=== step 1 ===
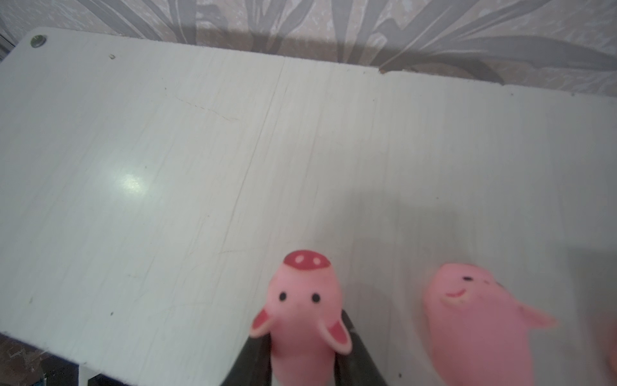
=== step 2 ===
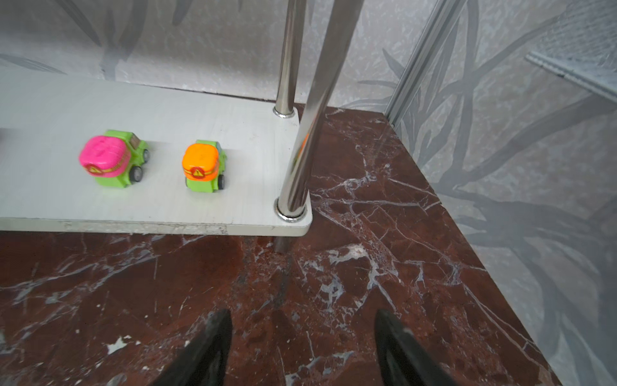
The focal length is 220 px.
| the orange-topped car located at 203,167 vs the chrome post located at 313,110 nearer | the chrome post |
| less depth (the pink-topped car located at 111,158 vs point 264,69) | the pink-topped car located at 111,158 |
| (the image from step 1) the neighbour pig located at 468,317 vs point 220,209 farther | point 220,209 |
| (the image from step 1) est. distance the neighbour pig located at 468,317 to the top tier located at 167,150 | 6.8 inches |
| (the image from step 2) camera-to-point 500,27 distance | 12.9 inches |
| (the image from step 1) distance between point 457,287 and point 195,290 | 4.6 inches |
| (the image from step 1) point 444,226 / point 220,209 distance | 4.8 inches |
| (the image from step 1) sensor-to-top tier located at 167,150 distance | 5.5 inches |
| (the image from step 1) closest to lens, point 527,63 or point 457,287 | point 457,287 |
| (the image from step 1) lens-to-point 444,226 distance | 4.4 inches |
